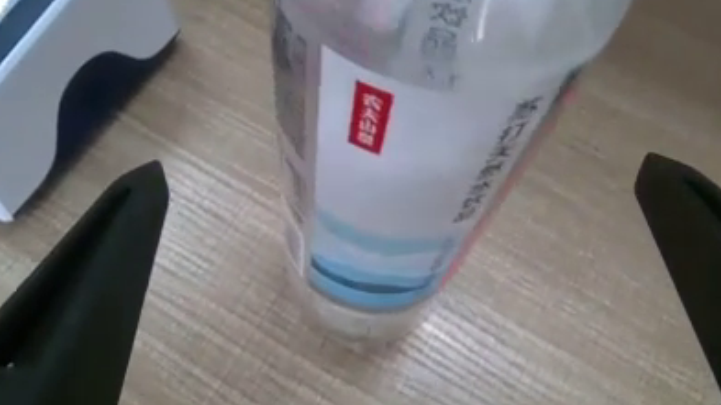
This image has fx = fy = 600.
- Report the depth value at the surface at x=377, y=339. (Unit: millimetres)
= 208
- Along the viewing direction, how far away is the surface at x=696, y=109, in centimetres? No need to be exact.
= 27
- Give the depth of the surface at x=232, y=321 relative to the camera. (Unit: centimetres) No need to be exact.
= 21
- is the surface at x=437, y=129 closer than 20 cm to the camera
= Yes.
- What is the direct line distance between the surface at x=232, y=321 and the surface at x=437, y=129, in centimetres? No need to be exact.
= 15
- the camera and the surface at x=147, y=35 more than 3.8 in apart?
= Yes.
